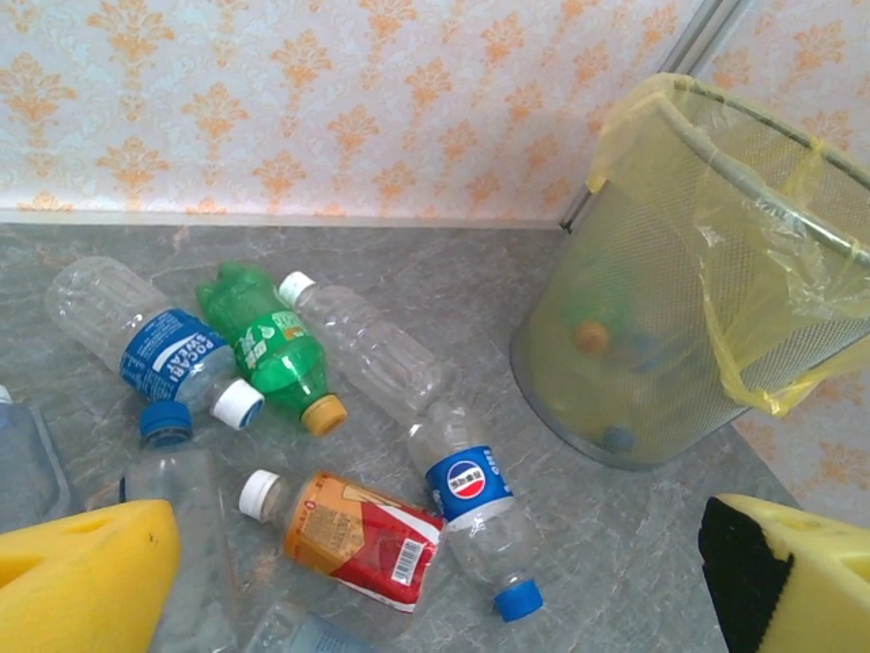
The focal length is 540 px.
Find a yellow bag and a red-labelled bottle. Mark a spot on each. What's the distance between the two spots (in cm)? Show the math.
Yellow bag: pixel (789, 313), depth: about 33.2 cm
Red-labelled bottle: pixel (360, 538), depth: about 31.8 cm
Difference across the image: about 29.8 cm
Depth difference = 33.2 - 31.8 = 1.4 cm
Total distance = sqrt(difference across the image^2 + depth difference^2) = sqrt(29.8^2 + 1.4^2) = 29.8 cm
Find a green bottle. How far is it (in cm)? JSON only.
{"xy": [272, 357], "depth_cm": 39.1}
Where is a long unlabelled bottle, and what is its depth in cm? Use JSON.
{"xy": [367, 351], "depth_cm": 43.3}
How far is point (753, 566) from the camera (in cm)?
7.8
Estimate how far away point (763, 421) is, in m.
0.671
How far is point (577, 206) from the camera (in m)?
0.857
